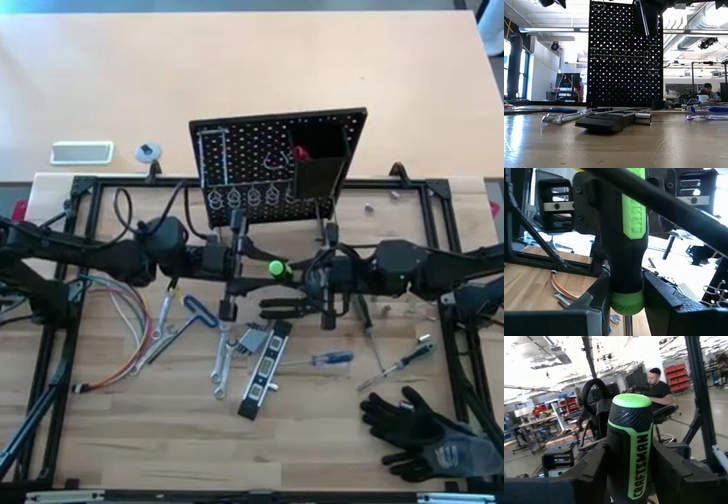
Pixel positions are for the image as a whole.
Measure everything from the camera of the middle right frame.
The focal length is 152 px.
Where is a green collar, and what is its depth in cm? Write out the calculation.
Pixel: (627, 301)
Opposite edges: (627, 293), (628, 315)
Size in pixels = sqrt((628 - 627)^2 + (315 - 293)^2) = 22 px
Real size ≈ 1.4 cm
Depth = focal length * real size / size in pixels = 152 * 1.4 / 22 = 9.7 cm
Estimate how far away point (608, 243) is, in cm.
8.6
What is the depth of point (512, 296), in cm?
44.0
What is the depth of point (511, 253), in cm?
57.8
